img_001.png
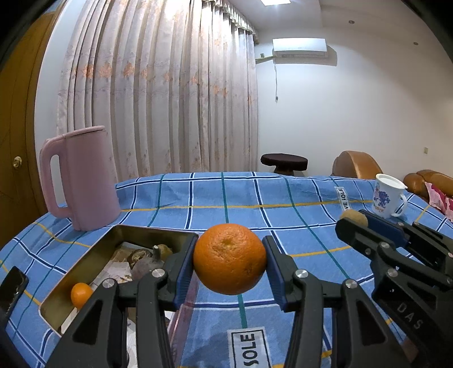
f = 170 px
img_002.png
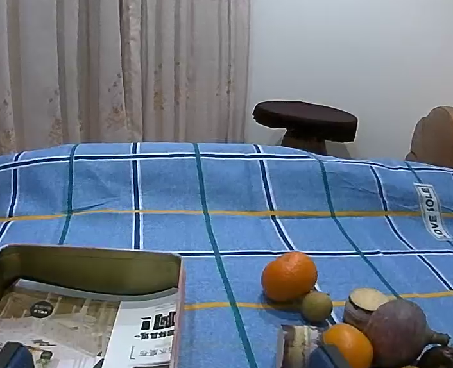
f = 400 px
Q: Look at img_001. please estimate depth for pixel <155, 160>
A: 118.9 centimeters.
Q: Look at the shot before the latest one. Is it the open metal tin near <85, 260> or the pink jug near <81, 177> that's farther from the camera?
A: The pink jug.
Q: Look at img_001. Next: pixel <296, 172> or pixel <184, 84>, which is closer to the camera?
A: Pixel <184, 84>.
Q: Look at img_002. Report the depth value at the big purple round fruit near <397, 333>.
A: 23.1 centimeters.
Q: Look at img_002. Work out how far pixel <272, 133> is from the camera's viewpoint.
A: 273.9 centimeters.
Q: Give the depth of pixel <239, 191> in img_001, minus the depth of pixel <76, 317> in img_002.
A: 13.3 centimeters.
